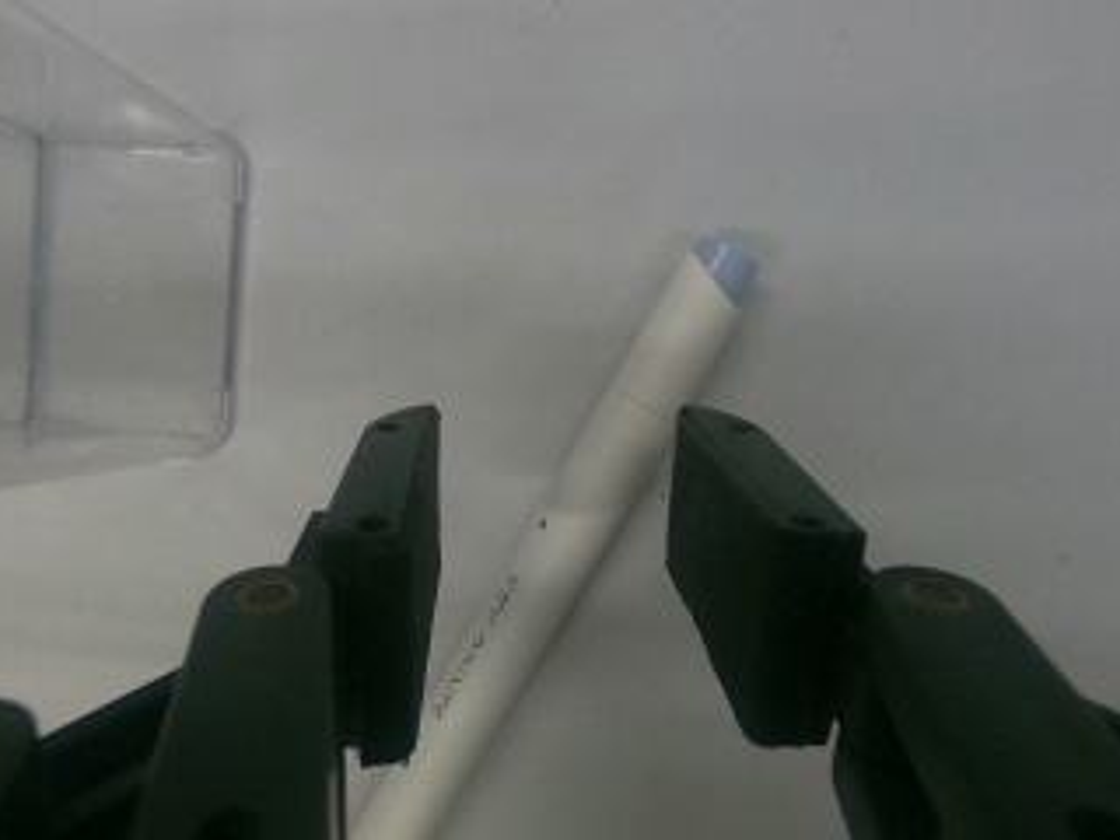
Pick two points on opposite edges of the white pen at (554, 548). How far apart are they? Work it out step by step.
Physical span ≈ 1.4 cm
Opposite edges: (525, 531), (597, 573)
Span in the image = √((597 − 525)² + (573 − 531)²) = 83 px
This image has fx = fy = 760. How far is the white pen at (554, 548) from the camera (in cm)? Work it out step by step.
Distance = focal length × physical span / span in the image = 760 × 1.4 / 83 = 12.8 cm
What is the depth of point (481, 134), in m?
0.132
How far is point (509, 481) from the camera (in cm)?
13.4
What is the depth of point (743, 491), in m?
0.076
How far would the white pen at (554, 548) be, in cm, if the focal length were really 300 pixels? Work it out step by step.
Distance = focal length × physical span / span in the image = 300 × 1.4 / 83 = 5.1 cm
